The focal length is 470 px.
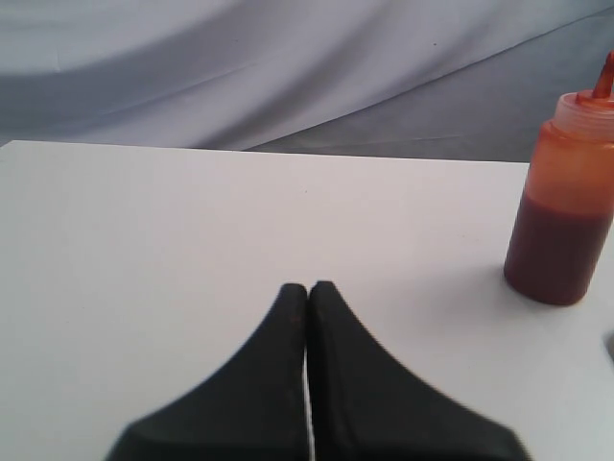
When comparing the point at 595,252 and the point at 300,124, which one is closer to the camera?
the point at 595,252

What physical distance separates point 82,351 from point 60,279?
0.104 meters

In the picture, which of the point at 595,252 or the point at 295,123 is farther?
the point at 295,123

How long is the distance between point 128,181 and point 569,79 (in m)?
1.094

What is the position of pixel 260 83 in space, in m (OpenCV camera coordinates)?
(-0.100, -0.281, 1.056)

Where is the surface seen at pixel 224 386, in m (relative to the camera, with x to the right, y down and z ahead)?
(-0.013, 0.028, 0.075)

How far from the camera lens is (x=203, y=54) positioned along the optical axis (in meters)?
0.990

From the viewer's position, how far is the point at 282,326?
0.100 metres

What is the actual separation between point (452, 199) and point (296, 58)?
0.598 m

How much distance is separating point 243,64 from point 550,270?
800mm

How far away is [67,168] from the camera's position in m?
0.660

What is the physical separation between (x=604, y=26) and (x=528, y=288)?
102.5 centimetres

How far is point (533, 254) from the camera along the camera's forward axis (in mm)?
406

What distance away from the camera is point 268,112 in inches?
43.28

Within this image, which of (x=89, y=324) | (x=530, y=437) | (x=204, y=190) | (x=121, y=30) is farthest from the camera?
(x=121, y=30)

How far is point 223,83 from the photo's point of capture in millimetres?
1034

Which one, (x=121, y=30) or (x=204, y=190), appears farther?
(x=121, y=30)

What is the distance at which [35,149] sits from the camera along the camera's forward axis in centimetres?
72.3

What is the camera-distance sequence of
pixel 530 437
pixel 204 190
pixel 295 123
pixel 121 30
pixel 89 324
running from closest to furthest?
1. pixel 530 437
2. pixel 89 324
3. pixel 204 190
4. pixel 121 30
5. pixel 295 123

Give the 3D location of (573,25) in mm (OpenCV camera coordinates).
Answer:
(633, -433, 1127)

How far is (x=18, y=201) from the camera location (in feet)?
1.903

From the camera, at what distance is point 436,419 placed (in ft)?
0.211

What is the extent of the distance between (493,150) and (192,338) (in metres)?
1.077
